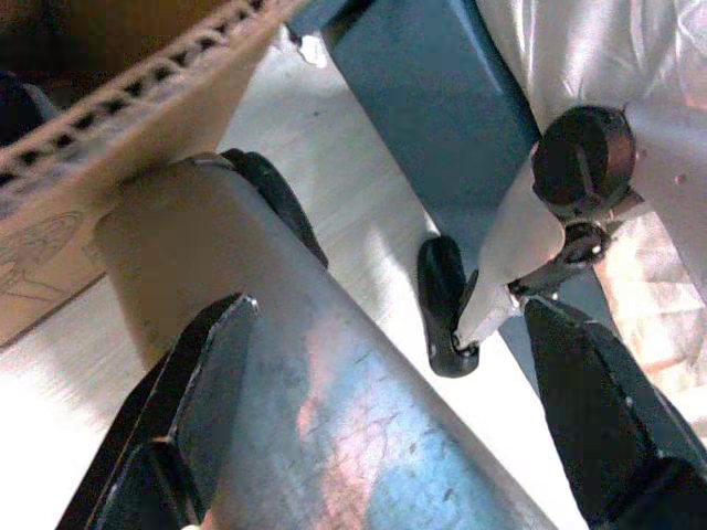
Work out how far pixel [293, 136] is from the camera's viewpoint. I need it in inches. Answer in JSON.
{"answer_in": 22}

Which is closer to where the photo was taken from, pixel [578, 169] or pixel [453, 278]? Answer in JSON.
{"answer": "pixel [578, 169]"}

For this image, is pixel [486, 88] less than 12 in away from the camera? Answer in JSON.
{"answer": false}

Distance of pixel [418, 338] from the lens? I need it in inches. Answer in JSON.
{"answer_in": 24}

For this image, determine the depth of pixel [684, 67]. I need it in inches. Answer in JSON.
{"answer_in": 12}

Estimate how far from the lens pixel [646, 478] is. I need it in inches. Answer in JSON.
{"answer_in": 3}

